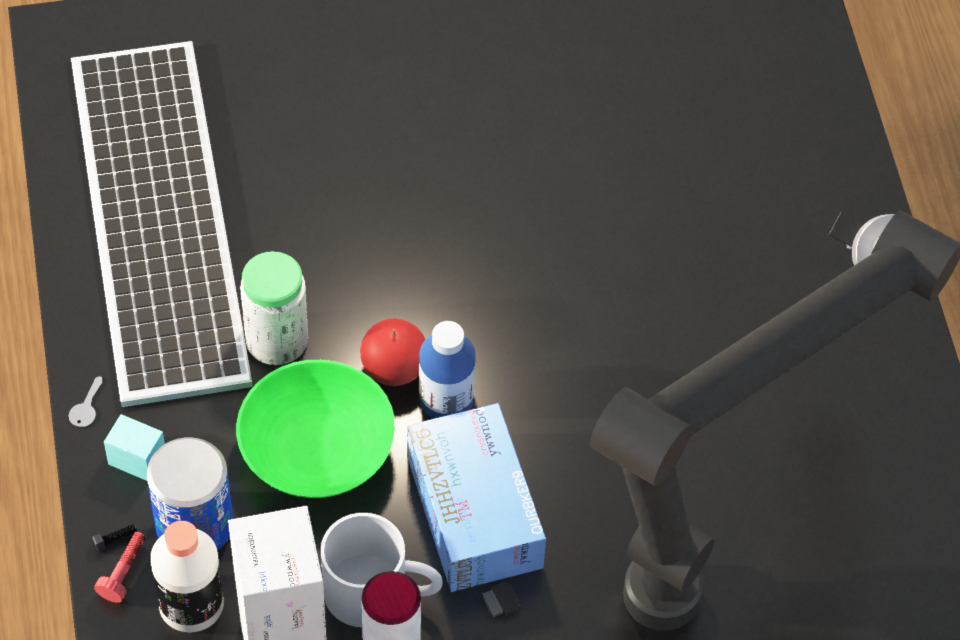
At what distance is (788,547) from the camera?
255.0 centimetres

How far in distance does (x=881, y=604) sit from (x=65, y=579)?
119.4 centimetres

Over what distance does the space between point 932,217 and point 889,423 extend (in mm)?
1054

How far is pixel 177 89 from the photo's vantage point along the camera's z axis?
281.1 cm

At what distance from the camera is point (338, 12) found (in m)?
2.890

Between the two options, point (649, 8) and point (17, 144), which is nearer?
point (649, 8)

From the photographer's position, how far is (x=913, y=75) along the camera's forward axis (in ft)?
12.339

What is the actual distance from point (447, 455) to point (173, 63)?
58.3 centimetres

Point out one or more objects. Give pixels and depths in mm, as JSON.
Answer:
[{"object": "block", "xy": [132, 446], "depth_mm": 2542}, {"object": "box", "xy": [475, 497], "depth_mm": 2502}]

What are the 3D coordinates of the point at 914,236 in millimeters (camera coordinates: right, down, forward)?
(366, -70, 2233)

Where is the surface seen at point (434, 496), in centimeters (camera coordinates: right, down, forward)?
(-4.3, 16.7, 250.2)

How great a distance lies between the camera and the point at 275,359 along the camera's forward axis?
2.632 m

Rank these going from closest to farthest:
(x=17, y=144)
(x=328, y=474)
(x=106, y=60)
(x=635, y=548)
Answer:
(x=635, y=548) → (x=328, y=474) → (x=106, y=60) → (x=17, y=144)

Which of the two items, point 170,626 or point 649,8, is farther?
point 649,8

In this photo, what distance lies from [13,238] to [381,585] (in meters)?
1.368

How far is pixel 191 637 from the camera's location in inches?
97.84

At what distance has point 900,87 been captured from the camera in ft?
12.299

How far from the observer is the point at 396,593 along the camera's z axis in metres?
2.366
